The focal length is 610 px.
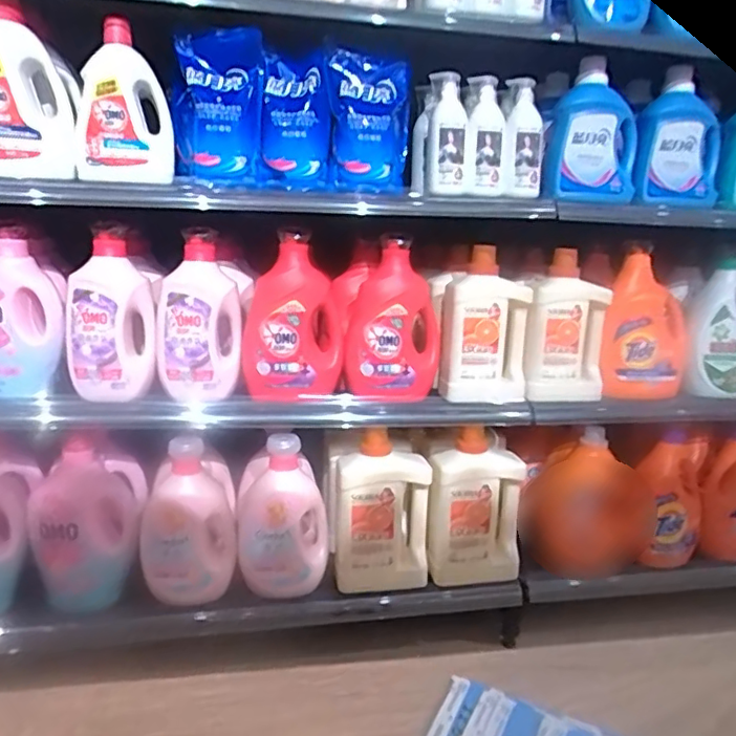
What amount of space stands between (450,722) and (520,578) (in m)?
1.018

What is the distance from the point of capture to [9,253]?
1048 millimetres

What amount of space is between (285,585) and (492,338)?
0.634m

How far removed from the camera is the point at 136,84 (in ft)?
3.262

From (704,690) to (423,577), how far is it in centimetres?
89.3

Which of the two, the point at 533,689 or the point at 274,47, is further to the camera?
the point at 274,47

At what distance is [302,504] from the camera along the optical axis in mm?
1173

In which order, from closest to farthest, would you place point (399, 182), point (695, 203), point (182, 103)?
point (182, 103) → point (399, 182) → point (695, 203)

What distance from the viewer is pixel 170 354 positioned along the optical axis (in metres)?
1.103

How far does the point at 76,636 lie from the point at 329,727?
0.948 m

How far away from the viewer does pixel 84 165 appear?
1015mm

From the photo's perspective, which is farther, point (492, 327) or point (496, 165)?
point (492, 327)

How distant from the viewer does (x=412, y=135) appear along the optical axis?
1.211 m

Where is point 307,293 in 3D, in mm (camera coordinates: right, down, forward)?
(-112, -139, 1136)

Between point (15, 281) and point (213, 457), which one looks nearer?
point (15, 281)

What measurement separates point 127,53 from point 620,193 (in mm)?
917

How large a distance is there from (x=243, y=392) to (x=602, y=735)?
0.927m

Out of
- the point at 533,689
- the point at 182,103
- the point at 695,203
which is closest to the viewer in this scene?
the point at 533,689

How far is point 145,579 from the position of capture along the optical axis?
3.808 feet

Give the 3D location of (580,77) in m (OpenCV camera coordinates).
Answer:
(0.396, -0.543, 1.140)

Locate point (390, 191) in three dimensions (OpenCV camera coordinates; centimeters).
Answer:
(4.3, -33.7, 116.5)

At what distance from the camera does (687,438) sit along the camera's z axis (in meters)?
1.380

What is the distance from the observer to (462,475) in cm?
124.2
